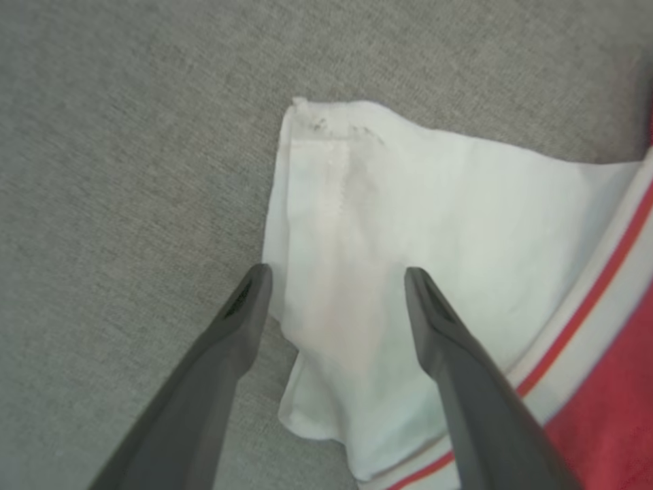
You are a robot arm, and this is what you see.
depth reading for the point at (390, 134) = 4.3 in
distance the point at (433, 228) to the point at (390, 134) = 1.4 in
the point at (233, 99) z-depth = 4.3 in
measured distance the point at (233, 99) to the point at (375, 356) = 3.9 in
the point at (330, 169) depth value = 4.2 in
